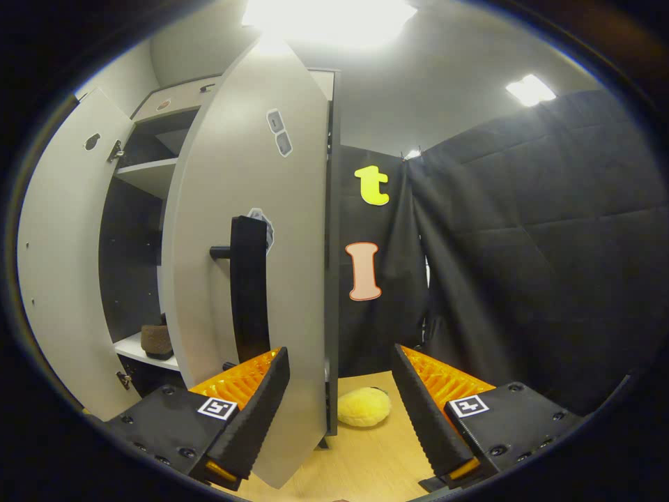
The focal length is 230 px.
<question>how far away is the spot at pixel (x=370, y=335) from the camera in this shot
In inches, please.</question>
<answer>Roughly 40.3 inches.</answer>
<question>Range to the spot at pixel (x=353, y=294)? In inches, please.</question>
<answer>41.4 inches, roughly.</answer>
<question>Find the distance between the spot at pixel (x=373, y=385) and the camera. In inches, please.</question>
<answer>Depth: 31.5 inches.</answer>
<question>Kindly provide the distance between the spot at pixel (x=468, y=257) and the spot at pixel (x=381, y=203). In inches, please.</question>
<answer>Just about 22.8 inches.</answer>
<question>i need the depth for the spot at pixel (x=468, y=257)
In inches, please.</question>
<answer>Looks like 31.7 inches.</answer>
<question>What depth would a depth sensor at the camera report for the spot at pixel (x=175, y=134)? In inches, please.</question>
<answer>Around 16.4 inches.</answer>
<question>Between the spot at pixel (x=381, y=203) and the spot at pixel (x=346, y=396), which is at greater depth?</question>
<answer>the spot at pixel (x=381, y=203)</answer>
